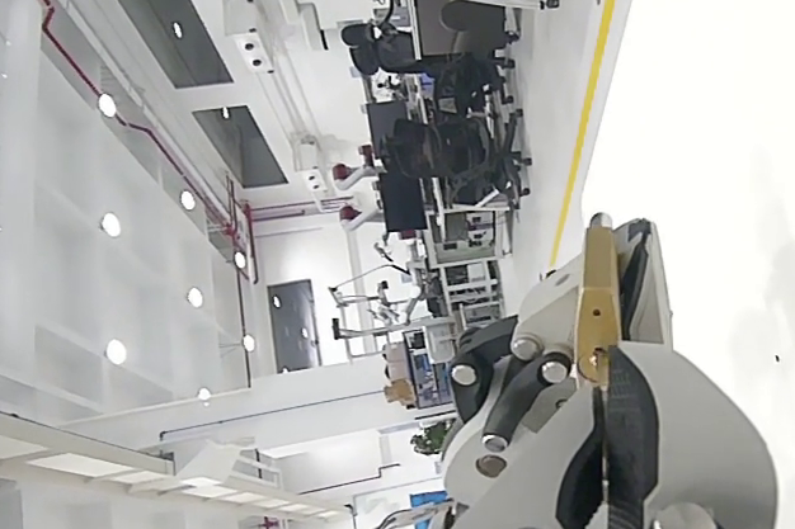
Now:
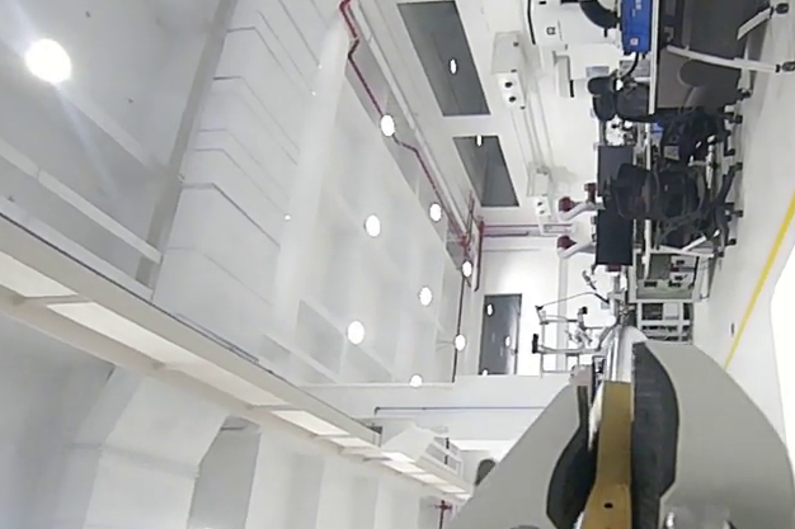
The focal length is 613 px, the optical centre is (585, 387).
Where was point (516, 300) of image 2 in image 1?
[304, 286]
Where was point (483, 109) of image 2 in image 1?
[223, 77]
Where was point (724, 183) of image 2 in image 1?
[507, 132]
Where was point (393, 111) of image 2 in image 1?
[111, 88]
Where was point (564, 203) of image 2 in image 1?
[339, 171]
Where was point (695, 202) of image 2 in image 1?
[481, 154]
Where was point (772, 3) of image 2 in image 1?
out of view
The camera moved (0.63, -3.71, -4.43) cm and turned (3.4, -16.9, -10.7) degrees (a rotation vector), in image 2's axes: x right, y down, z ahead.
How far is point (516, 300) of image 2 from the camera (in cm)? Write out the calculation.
In image 1: (304, 286)
Lens distortion: small
Corrected for the turn = (304, 286) rotated by (-3.4, 16.9, 10.7) degrees = (520, 300)
Parallax in x = 520 - 516 = 4 px, too small to triangulate
Estimated depth: about 731.3 cm
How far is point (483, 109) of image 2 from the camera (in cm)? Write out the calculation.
In image 1: (223, 77)
Lens distortion: too large to triangulate
Estimated depth: about 690.0 cm
